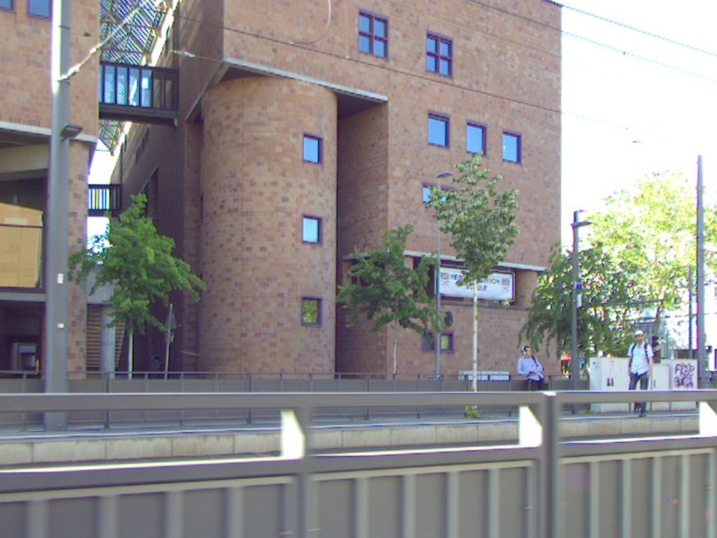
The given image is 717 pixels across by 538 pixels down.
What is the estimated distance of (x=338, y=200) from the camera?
4067 centimetres

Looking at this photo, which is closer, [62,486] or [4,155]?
[62,486]

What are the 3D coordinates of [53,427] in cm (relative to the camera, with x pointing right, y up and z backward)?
(-473, -234, -1230)

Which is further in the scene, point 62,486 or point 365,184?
point 365,184

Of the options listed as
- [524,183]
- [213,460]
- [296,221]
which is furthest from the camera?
[524,183]

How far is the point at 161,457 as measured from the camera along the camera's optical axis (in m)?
11.3

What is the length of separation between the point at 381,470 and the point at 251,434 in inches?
141

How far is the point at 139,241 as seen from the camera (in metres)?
23.8

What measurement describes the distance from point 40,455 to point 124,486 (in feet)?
10.2

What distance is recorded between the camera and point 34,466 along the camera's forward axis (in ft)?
31.6

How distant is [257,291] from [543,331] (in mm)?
13430

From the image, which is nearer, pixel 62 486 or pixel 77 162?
pixel 62 486

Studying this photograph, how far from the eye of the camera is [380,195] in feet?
126

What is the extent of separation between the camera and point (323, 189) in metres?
36.2

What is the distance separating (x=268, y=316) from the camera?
34049 millimetres

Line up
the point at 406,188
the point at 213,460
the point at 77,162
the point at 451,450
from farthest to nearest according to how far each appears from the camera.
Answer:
the point at 406,188 → the point at 77,162 → the point at 451,450 → the point at 213,460

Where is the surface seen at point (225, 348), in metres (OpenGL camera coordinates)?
(-5.55, -3.20, -34.06)

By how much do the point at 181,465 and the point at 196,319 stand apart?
25.9 meters

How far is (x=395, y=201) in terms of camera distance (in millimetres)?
38525

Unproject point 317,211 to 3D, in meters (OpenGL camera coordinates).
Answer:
(-1.81, 2.31, -35.72)

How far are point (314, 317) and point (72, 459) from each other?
2463cm

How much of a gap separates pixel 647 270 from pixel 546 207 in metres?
38.5

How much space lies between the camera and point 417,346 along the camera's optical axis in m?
38.7
